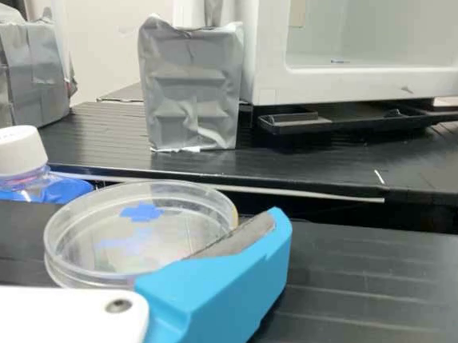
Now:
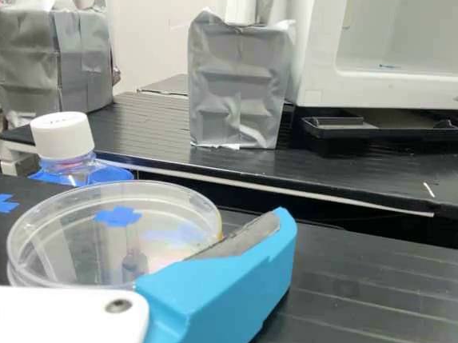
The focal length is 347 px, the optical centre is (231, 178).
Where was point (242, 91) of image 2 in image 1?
[197, 94]
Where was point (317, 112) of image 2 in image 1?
[273, 110]
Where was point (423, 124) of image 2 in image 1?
[375, 115]
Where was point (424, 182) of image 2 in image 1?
[374, 170]
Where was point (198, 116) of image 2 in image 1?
[156, 121]
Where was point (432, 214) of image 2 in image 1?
[383, 199]
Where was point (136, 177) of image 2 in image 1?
[96, 187]
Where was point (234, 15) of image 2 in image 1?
[181, 20]
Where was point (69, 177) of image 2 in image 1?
[23, 192]
